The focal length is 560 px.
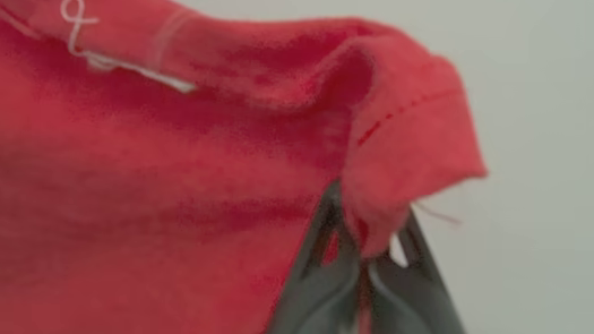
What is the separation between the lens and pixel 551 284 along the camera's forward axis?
0.895ft

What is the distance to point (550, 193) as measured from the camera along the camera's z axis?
0.856 ft

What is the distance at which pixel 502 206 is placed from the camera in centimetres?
26.8

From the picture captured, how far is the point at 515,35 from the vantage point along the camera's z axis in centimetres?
24.4

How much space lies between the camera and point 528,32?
0.242 meters

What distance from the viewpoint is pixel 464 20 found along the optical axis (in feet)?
0.809
